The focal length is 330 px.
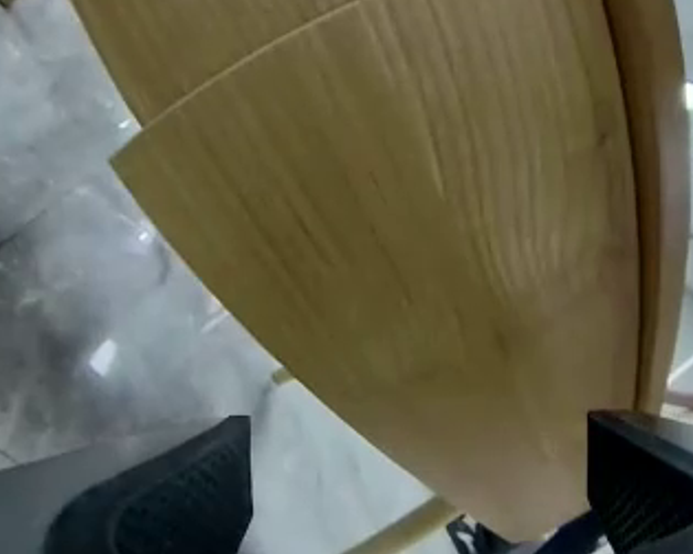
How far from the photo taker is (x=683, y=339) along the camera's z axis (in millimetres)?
1957

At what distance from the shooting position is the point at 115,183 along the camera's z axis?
1.606ft

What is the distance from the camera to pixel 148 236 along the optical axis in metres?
0.519

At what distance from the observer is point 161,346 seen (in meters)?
0.447

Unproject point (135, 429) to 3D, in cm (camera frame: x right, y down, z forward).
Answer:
(-24.3, 17.1, 34.6)

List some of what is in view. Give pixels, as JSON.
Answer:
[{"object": "curved drawer panel", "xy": [416, 223]}]

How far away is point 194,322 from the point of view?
53.5 cm

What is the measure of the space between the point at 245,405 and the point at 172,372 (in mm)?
154

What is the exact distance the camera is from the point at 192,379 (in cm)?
47.3

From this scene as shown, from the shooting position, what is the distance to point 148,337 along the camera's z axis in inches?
17.02

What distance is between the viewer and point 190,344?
50.2 centimetres

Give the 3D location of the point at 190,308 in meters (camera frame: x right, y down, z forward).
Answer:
(-0.255, 0.053, 0.539)
